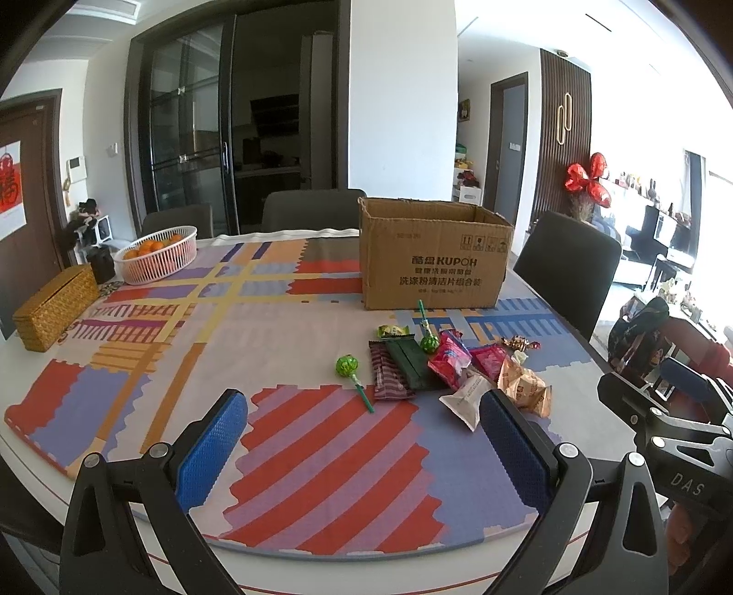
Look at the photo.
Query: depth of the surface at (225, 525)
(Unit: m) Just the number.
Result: 0.163
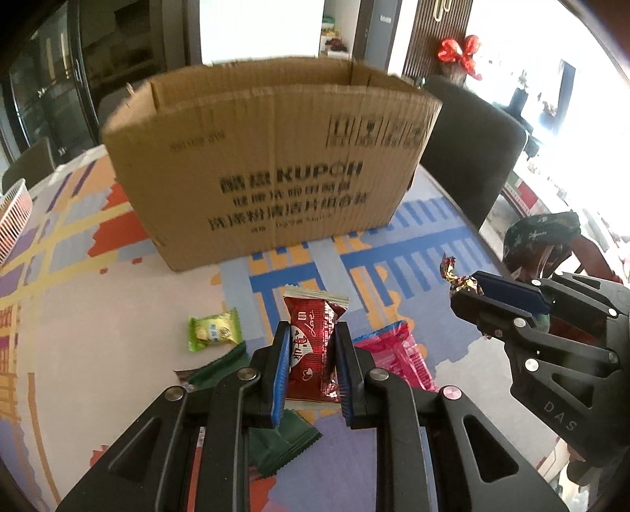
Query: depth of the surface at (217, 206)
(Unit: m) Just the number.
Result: 0.157
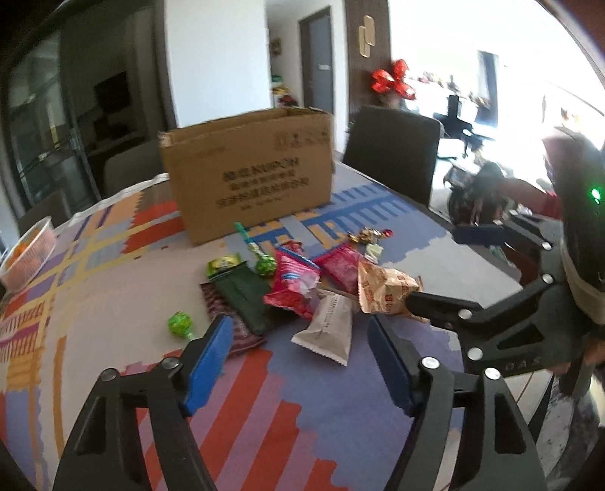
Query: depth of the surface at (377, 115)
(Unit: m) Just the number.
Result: 0.716
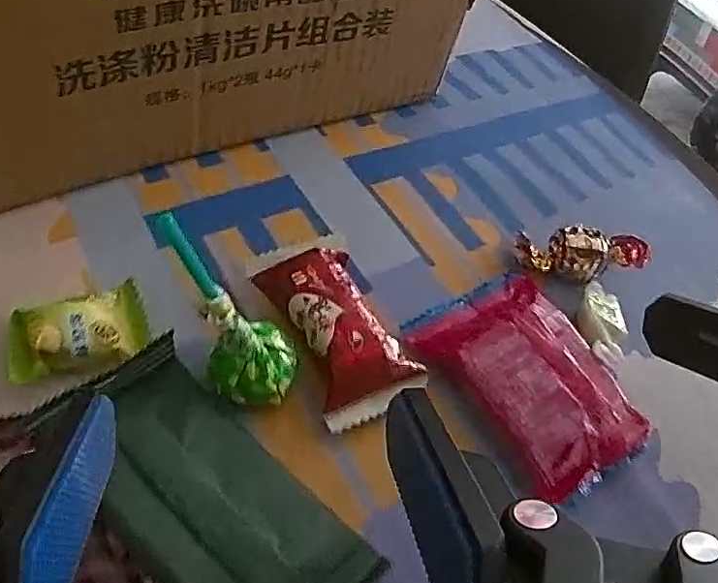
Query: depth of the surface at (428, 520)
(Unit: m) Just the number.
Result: 0.093
